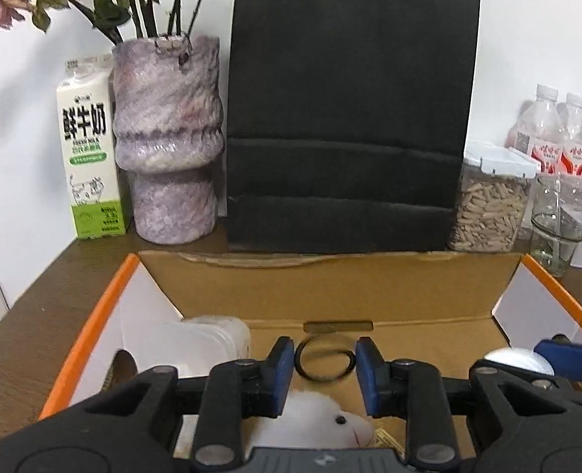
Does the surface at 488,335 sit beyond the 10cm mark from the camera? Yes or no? yes
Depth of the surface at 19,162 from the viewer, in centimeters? 52.3
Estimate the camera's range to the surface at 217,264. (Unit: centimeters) 28.4
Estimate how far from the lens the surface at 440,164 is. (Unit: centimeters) 37.8
